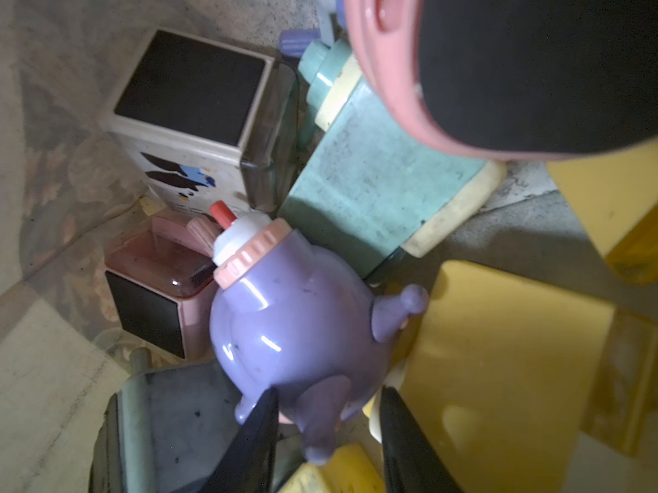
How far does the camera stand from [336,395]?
3.54 inches

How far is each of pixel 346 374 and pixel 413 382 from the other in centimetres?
2.6

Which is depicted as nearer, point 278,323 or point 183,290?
point 278,323

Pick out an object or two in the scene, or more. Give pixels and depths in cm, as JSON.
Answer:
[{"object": "round purple pencil sharpener", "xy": [296, 325], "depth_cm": 9.1}]

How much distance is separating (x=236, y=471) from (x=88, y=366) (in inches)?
5.07

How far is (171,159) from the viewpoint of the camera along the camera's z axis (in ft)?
0.331

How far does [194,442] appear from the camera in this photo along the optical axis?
11.4cm

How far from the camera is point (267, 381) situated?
92 millimetres

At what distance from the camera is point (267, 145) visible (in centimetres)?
9.9

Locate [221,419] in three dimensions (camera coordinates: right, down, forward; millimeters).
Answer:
(-48, 73, 126)

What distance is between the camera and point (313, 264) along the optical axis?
0.323ft

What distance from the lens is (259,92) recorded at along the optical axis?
97mm

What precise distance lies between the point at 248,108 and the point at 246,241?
4.3cm

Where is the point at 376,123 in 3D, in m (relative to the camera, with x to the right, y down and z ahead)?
(0.016, -0.038, 0.090)

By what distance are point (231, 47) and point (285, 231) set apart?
0.065 meters

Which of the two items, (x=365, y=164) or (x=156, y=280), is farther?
(x=156, y=280)

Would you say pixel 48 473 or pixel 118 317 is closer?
pixel 48 473

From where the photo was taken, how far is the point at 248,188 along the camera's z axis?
0.107 metres
